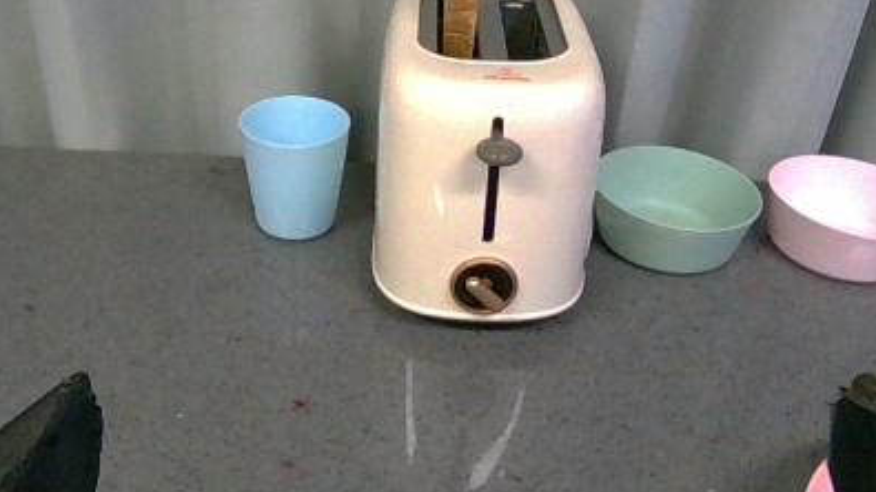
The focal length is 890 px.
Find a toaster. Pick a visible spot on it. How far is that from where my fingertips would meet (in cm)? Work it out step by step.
Where the fingertips would meet: at (460, 407), depth ≈ 10.2 cm
Toaster: at (489, 136), depth ≈ 47.9 cm
Forward = object depth - fingertip depth = 47.9 - 10.2 = 37.7 cm
Right of the fingertips ≈ 4.8 cm
Down from the fingertips ≈ -6.7 cm
Distance = √(forward² + right² + down²) = √(37.7² + 4.8² + (-6.7)²) = 38.6 cm
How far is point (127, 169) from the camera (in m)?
0.729
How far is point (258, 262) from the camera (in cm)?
61.7
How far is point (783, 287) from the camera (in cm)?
61.5
